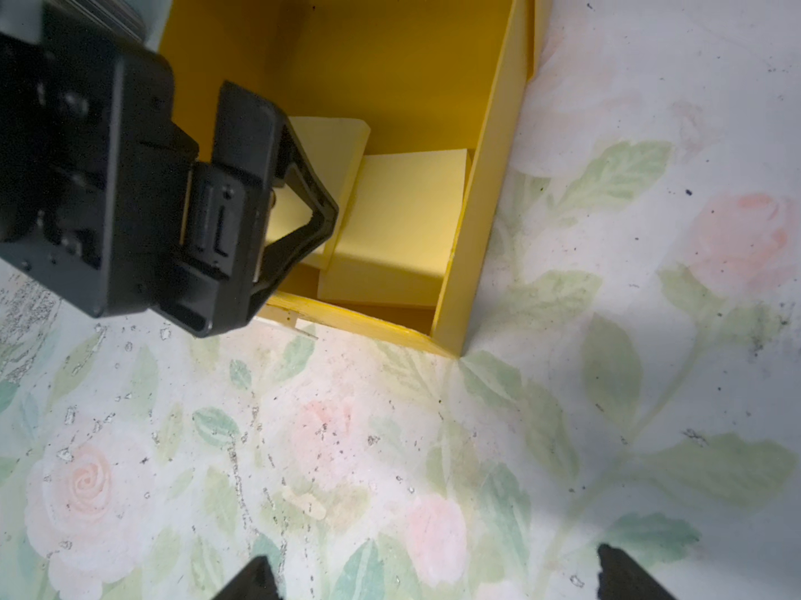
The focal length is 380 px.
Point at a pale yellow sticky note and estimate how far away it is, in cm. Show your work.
Pixel: (394, 247)
Edge pixels: (376, 304), (412, 153)
Span in the image = √((412 − 376)² + (304 − 153)²) = 155 px
True span ≈ 7.8 cm
Distance = focal length × true span / span in the image = 380 × 7.8 / 155 = 19.1 cm
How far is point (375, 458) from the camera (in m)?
0.201
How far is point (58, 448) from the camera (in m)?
0.263
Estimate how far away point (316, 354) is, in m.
0.219
